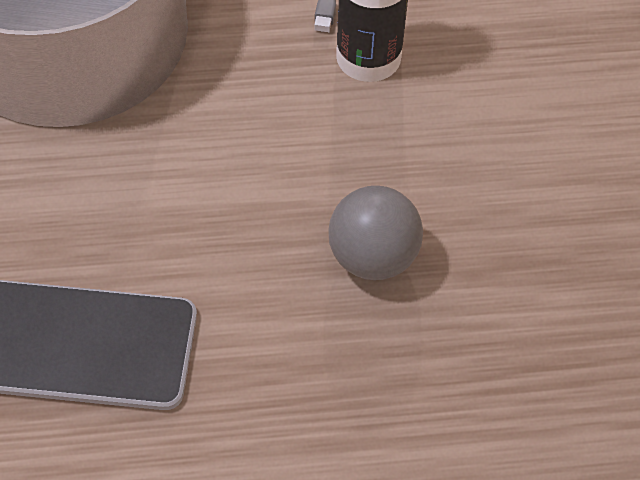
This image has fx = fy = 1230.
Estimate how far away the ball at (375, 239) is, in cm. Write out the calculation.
Real size ≈ 5.5 cm
Edge pixels: (375, 185), (375, 279)
Apparent size = 279 - 185 = 94 px
Depth = focal length * real size / apparent size = 1230 * 5.5 / 94 = 72.0 cm
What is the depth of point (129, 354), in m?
0.718
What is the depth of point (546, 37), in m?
0.856
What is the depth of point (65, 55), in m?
0.745
